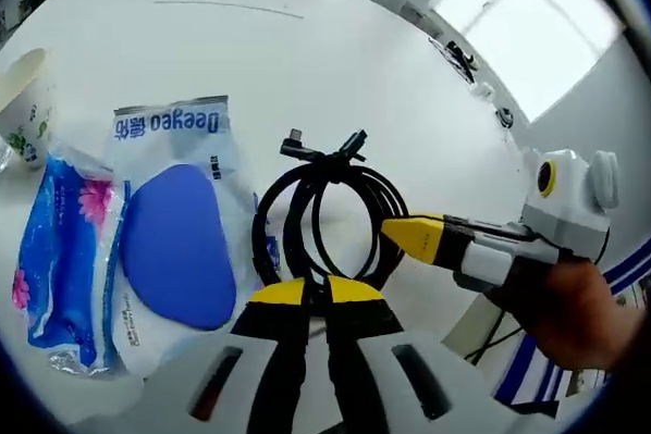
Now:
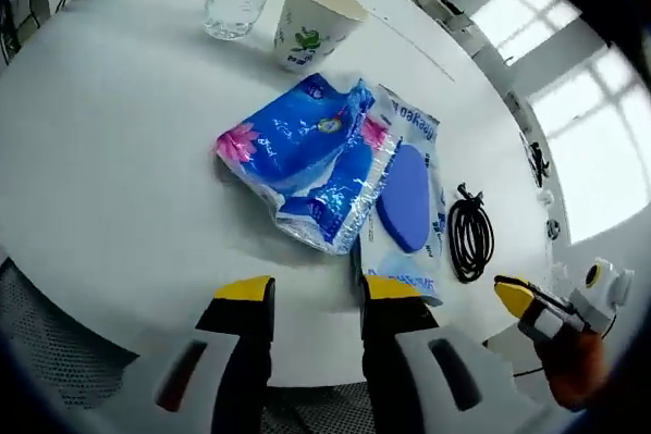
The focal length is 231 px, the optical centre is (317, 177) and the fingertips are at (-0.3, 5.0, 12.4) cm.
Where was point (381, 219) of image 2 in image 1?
[146, 305]
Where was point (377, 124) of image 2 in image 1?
[101, 181]
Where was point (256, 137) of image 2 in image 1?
[24, 274]
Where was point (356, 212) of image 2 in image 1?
[100, 318]
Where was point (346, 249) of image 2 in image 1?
[105, 366]
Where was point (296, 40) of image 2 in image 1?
[14, 148]
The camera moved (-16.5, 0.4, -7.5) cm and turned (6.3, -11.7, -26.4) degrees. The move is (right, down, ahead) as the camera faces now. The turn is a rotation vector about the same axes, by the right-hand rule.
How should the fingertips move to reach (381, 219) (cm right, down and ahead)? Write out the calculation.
In image 1: (146, 305)
Lens distortion: too large to triangulate
Estimated depth ≈ 18.9 cm
Right of the camera ≈ 5.5 cm
Down from the camera ≈ 3.6 cm
From the fingertips = (right, down, depth) - fingertips = (5.5, 3.6, 18.9) - (-0.3, 5.0, 12.4) = (5.8, -1.4, 6.5) cm
Would closing now pinch that exact spot? no
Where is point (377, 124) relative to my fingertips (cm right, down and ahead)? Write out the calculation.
In image 1: (101, 181)
Lens distortion: too large to triangulate
Estimated depth ≈ 20.5 cm
Right of the camera ≈ 5.5 cm
Down from the camera ≈ -4.9 cm
From the fingertips = (right, down, depth) - fingertips = (5.5, -4.9, 20.5) - (-0.3, 5.0, 12.4) = (5.8, -9.9, 8.1) cm
Would closing now pinch that exact spot? no
